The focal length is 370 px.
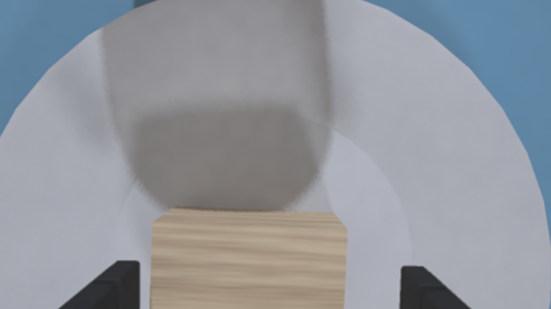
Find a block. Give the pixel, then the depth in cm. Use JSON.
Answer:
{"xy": [247, 266], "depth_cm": 12.4}

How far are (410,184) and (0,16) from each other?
0.595ft

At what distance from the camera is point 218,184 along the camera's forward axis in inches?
5.96

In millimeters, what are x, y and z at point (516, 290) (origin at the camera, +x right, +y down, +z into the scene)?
(92, 52, 140)

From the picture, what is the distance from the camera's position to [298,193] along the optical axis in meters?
0.152

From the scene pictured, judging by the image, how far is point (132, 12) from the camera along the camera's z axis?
0.434 ft

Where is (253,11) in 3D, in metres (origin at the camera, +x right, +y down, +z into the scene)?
(-0.008, -0.053, 0.135)

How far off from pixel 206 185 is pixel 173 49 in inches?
2.15

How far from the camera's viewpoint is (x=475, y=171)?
0.141 metres

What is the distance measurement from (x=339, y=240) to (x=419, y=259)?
50 mm

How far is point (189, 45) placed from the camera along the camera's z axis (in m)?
0.138

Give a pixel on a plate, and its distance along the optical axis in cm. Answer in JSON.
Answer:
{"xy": [263, 141], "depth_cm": 15.1}

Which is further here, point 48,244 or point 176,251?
point 48,244

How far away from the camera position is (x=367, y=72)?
0.461ft

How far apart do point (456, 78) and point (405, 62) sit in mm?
19

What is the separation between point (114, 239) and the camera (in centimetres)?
15.2

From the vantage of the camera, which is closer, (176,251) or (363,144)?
(176,251)

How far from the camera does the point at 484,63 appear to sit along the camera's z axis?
15.4 cm

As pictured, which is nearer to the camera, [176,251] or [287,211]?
[176,251]
